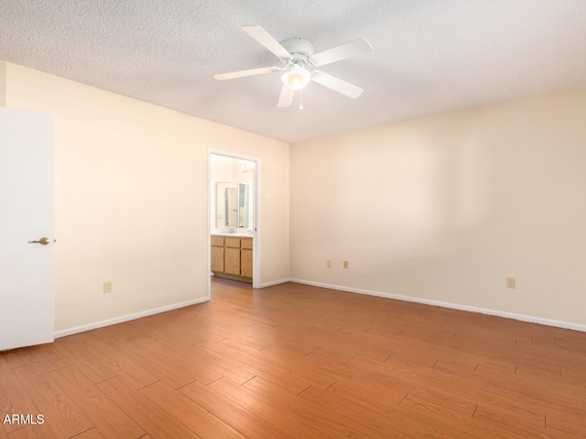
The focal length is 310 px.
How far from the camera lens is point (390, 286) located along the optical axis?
4220 millimetres

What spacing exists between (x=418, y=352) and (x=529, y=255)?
177 centimetres

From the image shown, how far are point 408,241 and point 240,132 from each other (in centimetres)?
283

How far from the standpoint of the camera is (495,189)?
3.39 m

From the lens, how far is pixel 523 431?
1554 mm

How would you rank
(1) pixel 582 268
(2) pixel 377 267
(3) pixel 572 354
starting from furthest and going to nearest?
1. (2) pixel 377 267
2. (1) pixel 582 268
3. (3) pixel 572 354

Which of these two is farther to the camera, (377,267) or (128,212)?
(377,267)

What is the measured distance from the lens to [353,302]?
404 centimetres

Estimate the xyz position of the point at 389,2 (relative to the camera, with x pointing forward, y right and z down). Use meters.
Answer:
(1.82, 0.58, -1.29)

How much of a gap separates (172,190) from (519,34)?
3.59 metres

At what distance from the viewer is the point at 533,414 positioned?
1687 millimetres

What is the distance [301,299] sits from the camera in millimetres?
4197

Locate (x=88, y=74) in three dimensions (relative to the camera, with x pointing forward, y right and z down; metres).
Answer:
(2.82, -1.84, -1.31)

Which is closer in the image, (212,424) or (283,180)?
(212,424)

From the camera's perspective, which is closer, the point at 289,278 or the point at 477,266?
the point at 477,266

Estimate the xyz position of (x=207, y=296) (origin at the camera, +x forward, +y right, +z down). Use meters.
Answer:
(4.15, -1.14, 1.03)

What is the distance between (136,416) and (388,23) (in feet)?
9.26

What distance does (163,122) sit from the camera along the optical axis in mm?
3656

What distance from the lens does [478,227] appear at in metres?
3.51

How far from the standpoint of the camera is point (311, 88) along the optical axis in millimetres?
3063

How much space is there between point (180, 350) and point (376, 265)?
2813mm

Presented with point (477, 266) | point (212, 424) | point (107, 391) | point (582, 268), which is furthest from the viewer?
point (477, 266)

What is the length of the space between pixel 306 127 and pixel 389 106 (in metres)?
1.27
